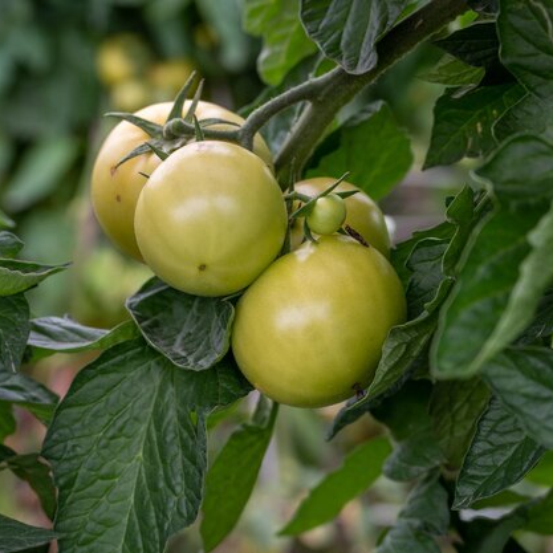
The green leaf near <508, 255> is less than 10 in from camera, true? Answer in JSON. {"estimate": false}
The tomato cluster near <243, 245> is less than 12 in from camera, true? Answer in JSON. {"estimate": false}
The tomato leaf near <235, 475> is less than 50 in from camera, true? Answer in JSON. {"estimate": true}
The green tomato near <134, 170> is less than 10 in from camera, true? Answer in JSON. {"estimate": false}
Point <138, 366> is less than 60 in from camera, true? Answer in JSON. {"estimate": true}
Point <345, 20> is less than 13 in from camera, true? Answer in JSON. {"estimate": false}
